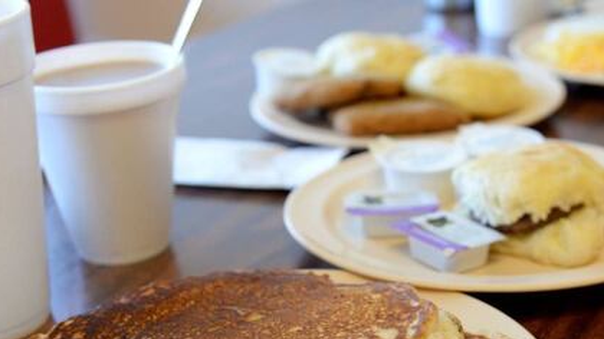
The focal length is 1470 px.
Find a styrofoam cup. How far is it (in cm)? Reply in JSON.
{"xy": [112, 148], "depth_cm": 78.4}
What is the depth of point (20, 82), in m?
0.699
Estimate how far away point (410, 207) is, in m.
0.824
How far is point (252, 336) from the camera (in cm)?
66.4
